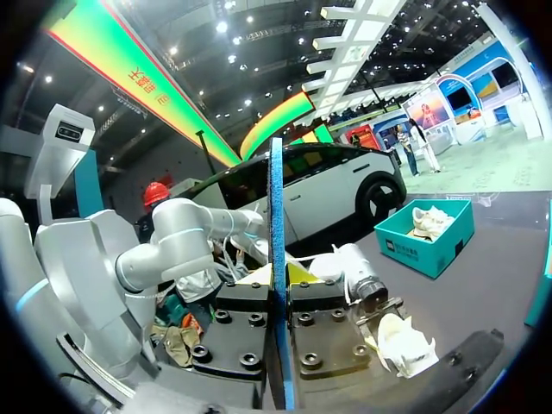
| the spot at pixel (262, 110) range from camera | 7.0 meters |
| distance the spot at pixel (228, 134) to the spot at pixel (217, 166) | 1.6 meters |
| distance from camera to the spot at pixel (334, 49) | 4.9 meters |
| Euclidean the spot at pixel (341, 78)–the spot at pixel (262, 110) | 3.7 meters |
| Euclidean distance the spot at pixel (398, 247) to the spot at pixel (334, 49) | 7.3 meters |
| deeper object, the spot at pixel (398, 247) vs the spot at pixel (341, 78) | The spot at pixel (341, 78) |
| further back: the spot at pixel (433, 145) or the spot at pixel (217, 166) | The spot at pixel (217, 166) |
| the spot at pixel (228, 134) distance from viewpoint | 7.2 meters |
